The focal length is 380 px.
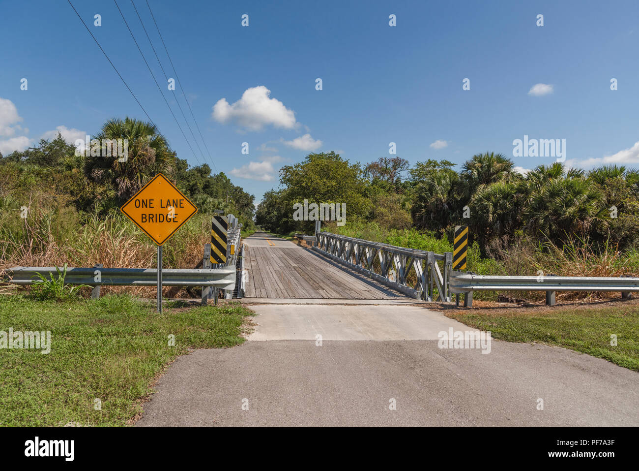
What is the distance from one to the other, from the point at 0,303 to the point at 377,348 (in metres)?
6.51

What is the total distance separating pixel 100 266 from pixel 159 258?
1.37 metres

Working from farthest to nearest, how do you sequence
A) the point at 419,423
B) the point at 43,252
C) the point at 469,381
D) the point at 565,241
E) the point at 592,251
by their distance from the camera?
the point at 565,241, the point at 592,251, the point at 43,252, the point at 469,381, the point at 419,423

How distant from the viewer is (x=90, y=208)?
2044cm

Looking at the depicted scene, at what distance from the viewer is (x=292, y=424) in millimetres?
3156

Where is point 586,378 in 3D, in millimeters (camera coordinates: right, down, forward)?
(3073, 1645, 4355)

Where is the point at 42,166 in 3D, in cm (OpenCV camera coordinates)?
(-4215, -1047, 5762)

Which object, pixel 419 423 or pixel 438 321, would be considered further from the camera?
pixel 438 321

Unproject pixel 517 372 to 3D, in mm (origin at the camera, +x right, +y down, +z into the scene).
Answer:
(2359, 1635, 4516)

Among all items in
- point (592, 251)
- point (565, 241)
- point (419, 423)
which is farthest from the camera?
point (565, 241)

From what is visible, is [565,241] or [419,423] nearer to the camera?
[419,423]

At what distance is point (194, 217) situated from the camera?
15594 millimetres

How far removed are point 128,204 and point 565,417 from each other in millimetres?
7080

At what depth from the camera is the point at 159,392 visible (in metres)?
3.72

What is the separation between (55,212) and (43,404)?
7.57 m

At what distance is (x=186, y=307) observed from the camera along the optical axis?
24.5 ft

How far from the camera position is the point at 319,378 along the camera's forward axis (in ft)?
13.8

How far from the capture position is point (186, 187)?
150 ft

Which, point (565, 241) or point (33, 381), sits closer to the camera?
point (33, 381)

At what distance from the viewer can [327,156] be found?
173 ft

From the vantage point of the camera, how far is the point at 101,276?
7.38 metres

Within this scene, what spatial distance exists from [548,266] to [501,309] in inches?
153
